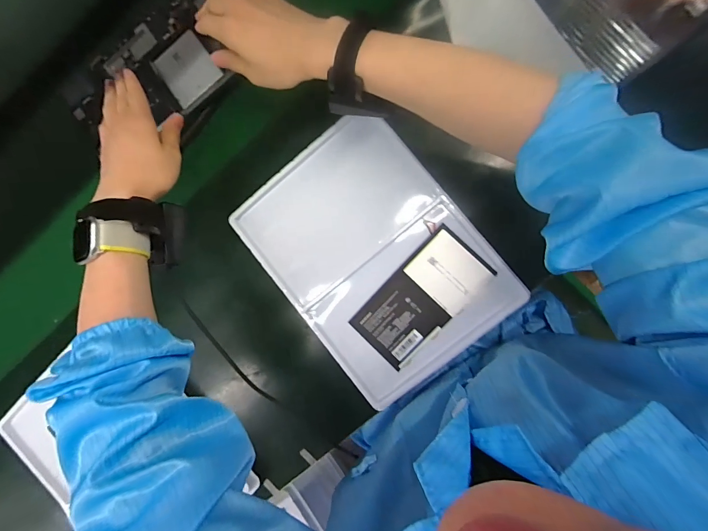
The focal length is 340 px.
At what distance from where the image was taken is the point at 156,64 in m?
0.47

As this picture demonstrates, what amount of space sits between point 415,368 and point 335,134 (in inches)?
12.51

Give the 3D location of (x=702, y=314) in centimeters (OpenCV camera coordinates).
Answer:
(19.4, 2.7, 18.6)

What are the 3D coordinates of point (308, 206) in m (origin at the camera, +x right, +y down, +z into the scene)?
(-0.059, -0.077, 0.453)

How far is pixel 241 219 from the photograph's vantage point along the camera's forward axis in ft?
1.49

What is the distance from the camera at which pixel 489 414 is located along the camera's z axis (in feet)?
0.86

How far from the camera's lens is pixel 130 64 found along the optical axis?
1.619 ft

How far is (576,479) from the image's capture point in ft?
0.59

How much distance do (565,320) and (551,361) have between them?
0.26 meters

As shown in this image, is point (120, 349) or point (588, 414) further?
point (120, 349)

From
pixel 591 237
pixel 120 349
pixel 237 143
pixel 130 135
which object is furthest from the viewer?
pixel 237 143

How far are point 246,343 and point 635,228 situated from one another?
46.5 cm

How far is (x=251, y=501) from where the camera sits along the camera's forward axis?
0.903 feet

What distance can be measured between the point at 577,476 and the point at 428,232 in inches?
11.57

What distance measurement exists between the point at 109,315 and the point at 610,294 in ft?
1.31

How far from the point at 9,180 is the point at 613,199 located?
0.84 metres

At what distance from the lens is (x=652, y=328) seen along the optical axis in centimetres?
21.0

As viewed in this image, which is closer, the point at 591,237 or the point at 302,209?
the point at 591,237

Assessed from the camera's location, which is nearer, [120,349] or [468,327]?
[120,349]

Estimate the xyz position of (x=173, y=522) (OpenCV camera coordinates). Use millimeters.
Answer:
(-124, 177, 233)

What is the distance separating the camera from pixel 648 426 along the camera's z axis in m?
0.18

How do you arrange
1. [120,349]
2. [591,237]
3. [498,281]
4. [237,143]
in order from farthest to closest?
[237,143], [498,281], [120,349], [591,237]

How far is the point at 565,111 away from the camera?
24.4cm
